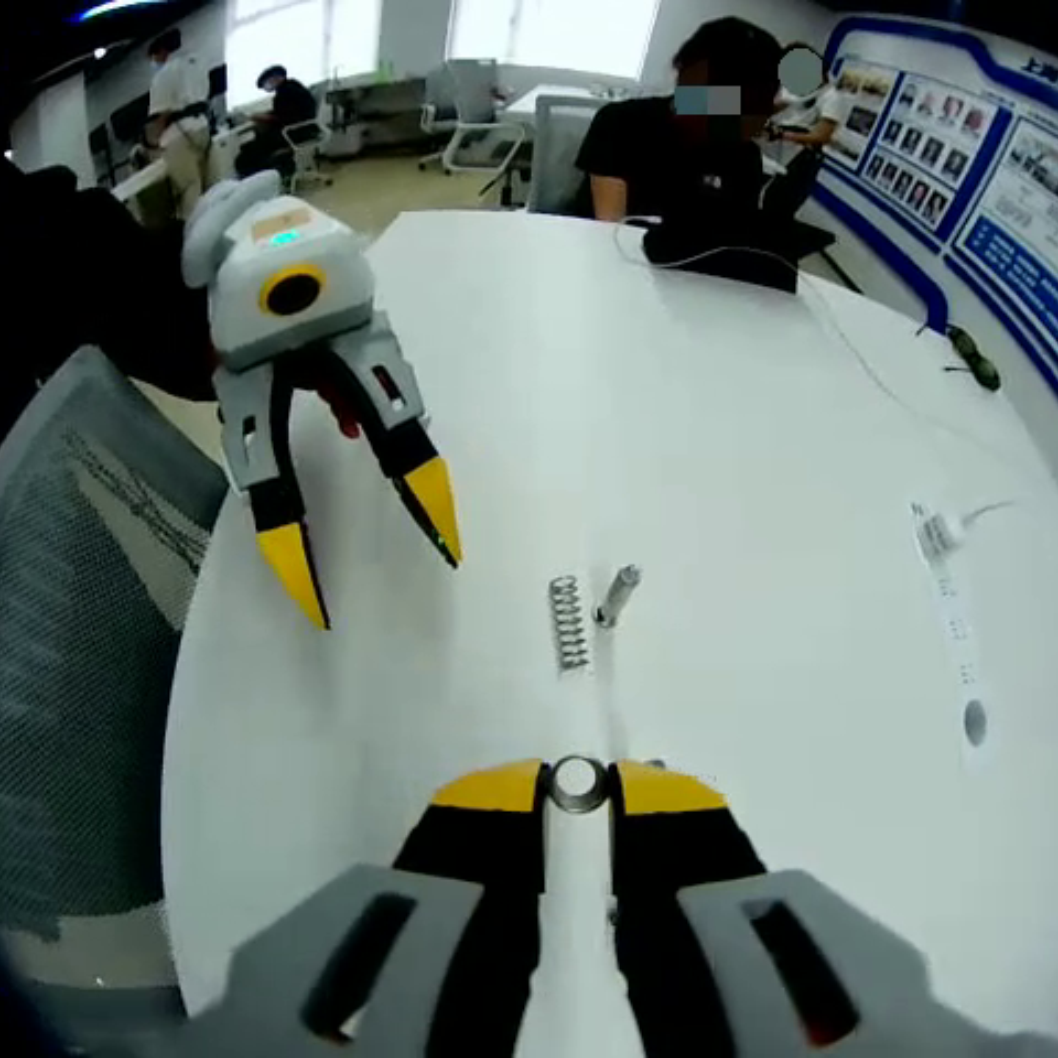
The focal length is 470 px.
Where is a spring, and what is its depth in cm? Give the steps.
Location: (565, 605)
Opposite edges: (563, 576), (574, 667)
Apparent size = √((574 - 563)² + (667 - 576)²) = 92 px
True size ≈ 5.3 cm
Distance = focal length × true size / apparent size = 470 × 5.3 / 92 = 27.1 cm
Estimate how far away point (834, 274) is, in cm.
250.1
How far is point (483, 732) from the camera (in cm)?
22.3
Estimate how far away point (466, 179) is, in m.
2.35
